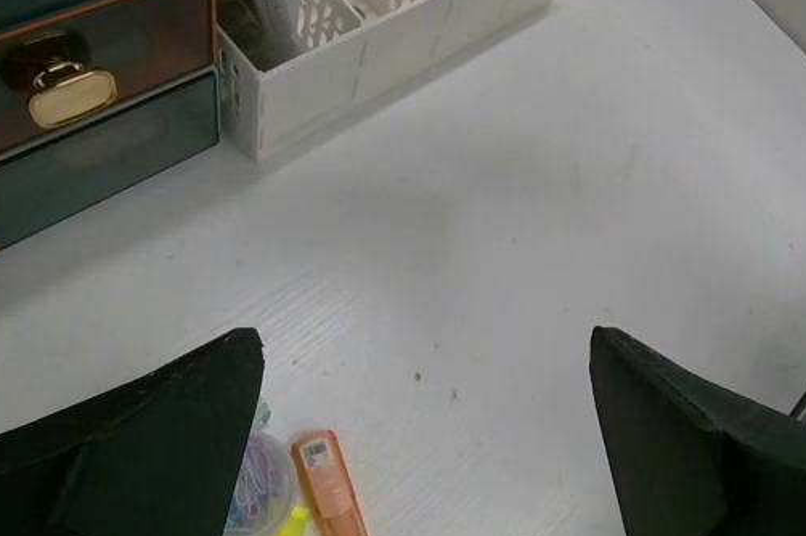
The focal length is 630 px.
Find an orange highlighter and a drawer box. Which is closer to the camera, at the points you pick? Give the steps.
Orange highlighter: at (318, 456), depth ≈ 35.8 cm
Drawer box: at (21, 85), depth ≈ 27.5 cm
Compare the depths: 27.5 < 35.8
Answer: drawer box
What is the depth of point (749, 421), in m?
0.086
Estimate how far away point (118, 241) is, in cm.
38.3
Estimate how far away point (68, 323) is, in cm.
35.8
